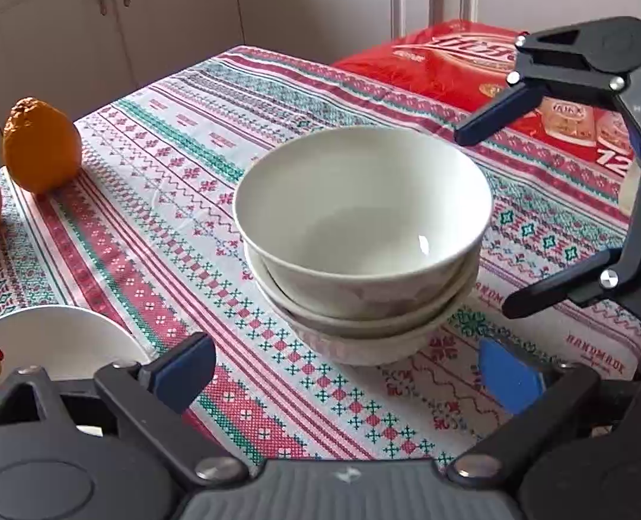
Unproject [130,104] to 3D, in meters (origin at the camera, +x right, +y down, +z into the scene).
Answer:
(-0.238, -0.188, 0.488)

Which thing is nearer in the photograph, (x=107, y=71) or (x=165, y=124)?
(x=165, y=124)

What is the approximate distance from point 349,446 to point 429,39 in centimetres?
58.5

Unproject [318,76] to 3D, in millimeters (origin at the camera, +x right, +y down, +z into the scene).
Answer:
(-5, -212, 482)

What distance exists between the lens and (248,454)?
0.658 ft

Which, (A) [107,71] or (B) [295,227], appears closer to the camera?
(B) [295,227]

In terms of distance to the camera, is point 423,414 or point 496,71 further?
point 496,71

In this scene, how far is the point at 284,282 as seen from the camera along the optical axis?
0.164 m

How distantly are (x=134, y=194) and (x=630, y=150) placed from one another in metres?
0.496

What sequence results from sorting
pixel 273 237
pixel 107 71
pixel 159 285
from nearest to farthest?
pixel 273 237
pixel 159 285
pixel 107 71

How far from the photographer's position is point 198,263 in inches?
11.59

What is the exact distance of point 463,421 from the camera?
0.201 metres

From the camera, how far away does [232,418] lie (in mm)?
215

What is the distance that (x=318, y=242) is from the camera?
223 millimetres

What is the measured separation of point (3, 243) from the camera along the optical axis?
0.329 m

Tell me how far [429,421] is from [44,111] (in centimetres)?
39.4

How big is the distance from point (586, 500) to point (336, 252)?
0.184 meters

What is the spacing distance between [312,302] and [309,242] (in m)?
0.060

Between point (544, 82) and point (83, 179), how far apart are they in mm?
398

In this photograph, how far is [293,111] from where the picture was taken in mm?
434

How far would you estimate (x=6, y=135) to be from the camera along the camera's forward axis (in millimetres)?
318

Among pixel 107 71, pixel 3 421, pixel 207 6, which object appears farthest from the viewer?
pixel 207 6

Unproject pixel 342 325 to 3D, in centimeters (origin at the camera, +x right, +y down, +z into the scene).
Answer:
(0.8, 2.5, 17.0)
